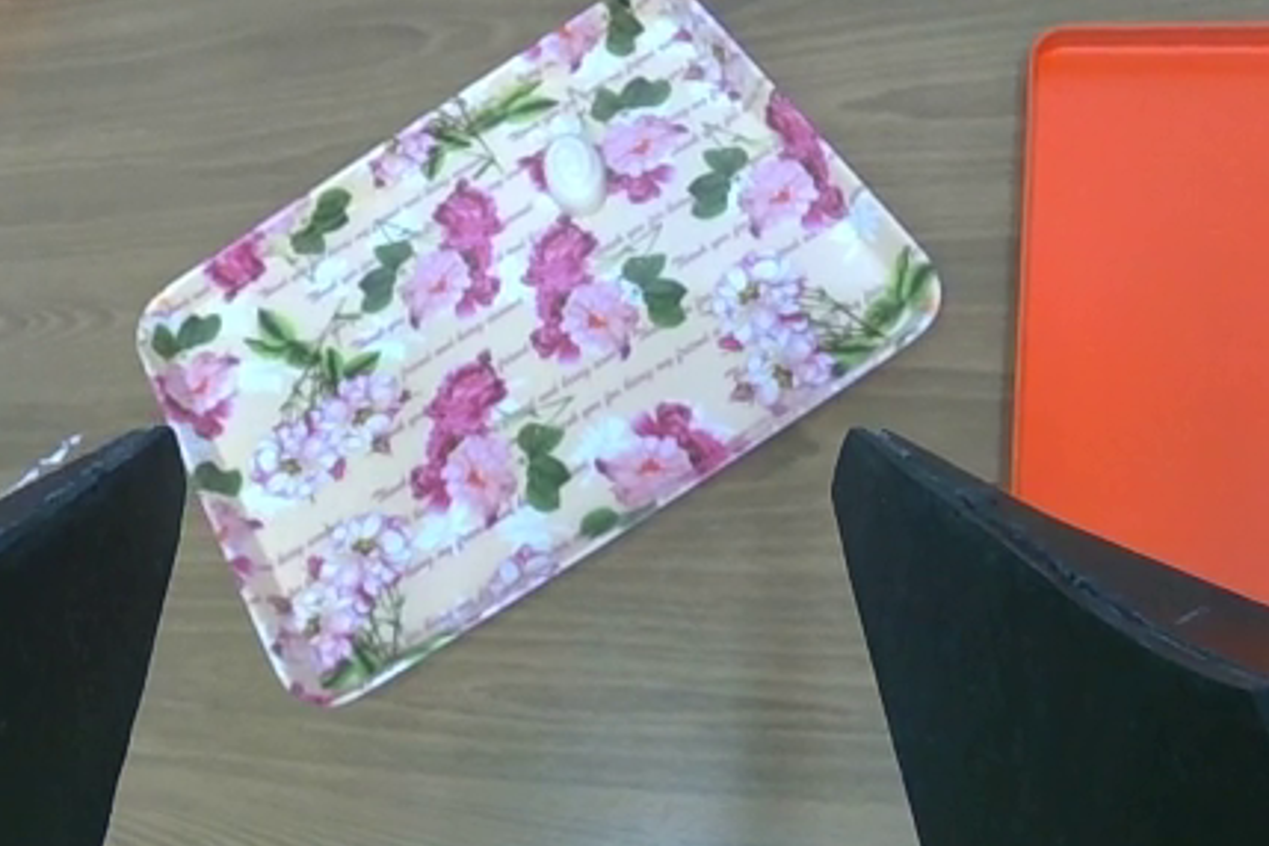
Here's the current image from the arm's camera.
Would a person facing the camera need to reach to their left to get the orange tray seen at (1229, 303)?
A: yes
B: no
A
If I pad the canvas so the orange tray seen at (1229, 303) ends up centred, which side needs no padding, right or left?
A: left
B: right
A
